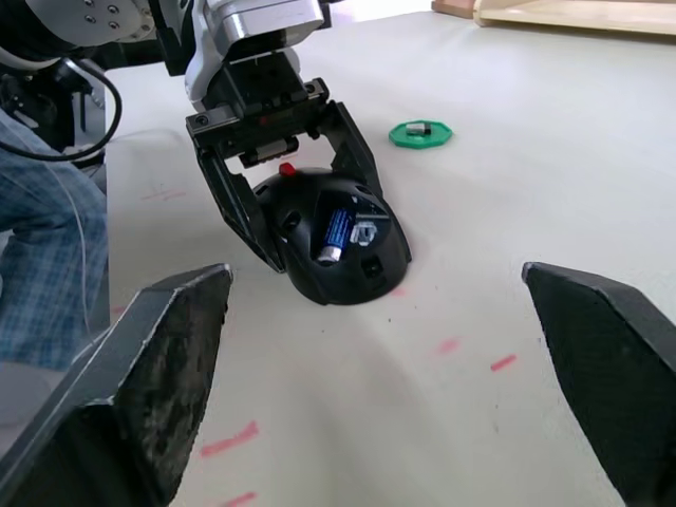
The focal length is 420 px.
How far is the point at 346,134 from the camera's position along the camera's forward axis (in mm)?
227

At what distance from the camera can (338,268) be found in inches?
7.05

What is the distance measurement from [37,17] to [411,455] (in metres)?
0.294

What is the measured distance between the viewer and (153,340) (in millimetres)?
63

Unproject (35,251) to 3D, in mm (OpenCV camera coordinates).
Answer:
(-517, 3, 685)

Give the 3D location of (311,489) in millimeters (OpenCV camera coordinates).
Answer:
(-9, 68, 117)

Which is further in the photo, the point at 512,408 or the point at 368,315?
the point at 368,315

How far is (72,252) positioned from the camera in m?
0.719

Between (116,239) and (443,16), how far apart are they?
27.30 inches

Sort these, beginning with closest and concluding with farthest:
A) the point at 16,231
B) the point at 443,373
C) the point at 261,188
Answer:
the point at 443,373
the point at 261,188
the point at 16,231

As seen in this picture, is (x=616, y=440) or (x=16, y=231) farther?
(x=16, y=231)

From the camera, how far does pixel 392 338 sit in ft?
0.532

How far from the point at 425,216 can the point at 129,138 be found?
0.283 metres

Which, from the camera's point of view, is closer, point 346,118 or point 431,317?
point 431,317

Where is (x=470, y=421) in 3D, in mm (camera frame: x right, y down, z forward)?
(40, 54, 130)

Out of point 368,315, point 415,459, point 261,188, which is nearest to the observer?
point 415,459

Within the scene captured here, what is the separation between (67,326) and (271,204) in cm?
70.0

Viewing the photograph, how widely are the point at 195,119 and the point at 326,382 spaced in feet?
0.451

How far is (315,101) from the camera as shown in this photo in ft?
0.727

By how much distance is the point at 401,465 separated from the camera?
0.396 ft

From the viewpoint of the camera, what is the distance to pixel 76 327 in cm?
73.7

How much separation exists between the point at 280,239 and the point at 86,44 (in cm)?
18.1

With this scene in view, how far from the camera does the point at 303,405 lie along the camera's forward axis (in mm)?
140
